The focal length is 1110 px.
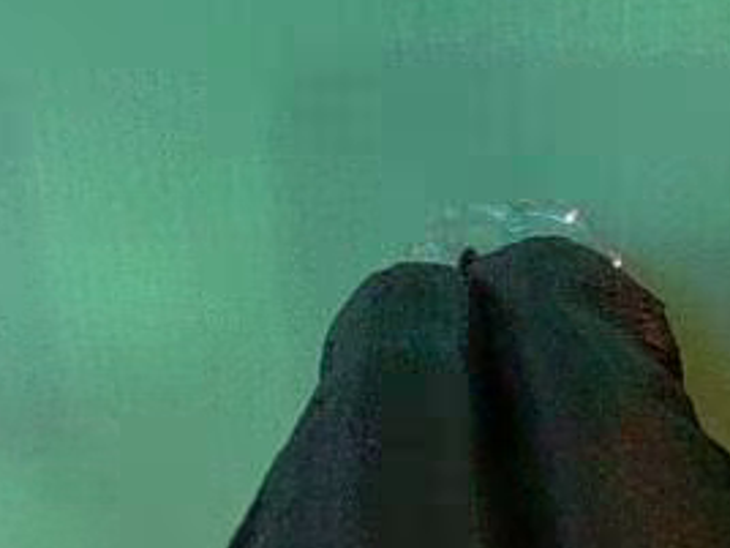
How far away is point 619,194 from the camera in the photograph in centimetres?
9.8

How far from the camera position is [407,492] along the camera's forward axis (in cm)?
6.7

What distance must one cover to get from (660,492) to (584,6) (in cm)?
4.5

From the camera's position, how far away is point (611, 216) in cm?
9.9

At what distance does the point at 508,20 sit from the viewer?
0.10 m

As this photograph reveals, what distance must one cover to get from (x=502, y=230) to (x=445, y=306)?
0.67 inches

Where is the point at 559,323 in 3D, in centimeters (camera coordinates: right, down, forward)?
(1.5, 0.4, 8.5)

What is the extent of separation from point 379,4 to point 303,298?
0.03 metres

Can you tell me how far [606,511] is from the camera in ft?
0.21

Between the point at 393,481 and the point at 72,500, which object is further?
the point at 72,500

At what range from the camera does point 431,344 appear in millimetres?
83

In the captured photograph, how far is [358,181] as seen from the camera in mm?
110

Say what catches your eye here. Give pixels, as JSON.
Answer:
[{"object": "clear stick-on hook", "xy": [508, 227]}]

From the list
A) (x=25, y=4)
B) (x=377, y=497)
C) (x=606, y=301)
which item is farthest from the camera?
(x=25, y=4)

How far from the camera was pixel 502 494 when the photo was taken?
0.07 m

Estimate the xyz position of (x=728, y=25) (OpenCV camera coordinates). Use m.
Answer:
(0.030, -0.020, 0.089)

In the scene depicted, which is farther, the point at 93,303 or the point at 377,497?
the point at 93,303

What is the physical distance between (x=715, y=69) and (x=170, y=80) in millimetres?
55
